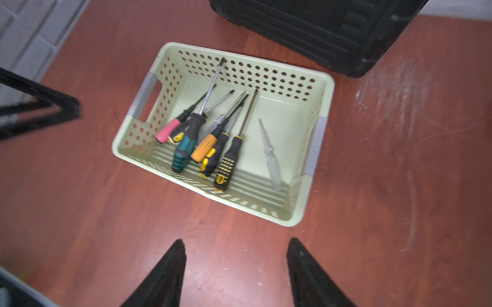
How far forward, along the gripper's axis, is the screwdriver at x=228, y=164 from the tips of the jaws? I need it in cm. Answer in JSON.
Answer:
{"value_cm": 19.3}
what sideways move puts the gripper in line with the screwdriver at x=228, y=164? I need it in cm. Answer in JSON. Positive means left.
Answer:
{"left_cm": 2.2}
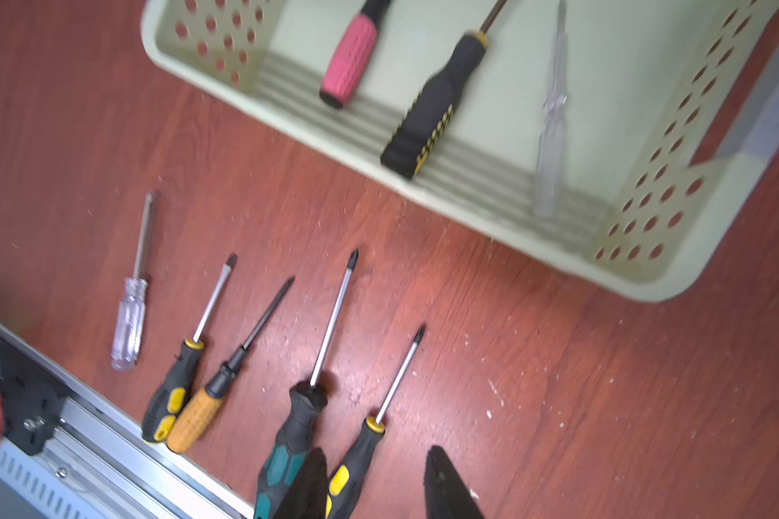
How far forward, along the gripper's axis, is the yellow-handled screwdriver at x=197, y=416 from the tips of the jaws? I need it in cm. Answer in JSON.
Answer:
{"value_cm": 11.8}
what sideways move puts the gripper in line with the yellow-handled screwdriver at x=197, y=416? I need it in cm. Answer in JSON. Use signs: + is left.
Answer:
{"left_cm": 14.5}
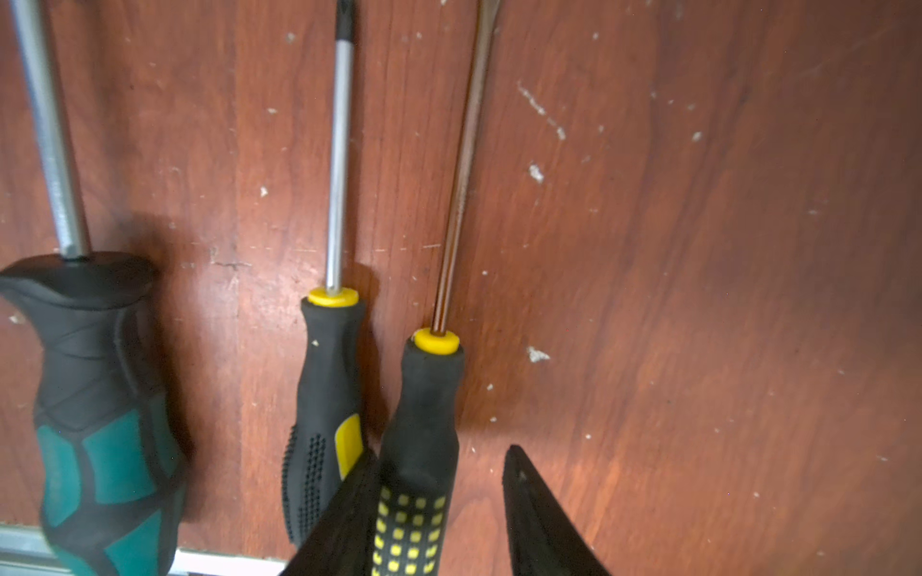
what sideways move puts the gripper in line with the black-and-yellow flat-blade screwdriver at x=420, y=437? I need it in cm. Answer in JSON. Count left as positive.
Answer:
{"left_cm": 0.9}
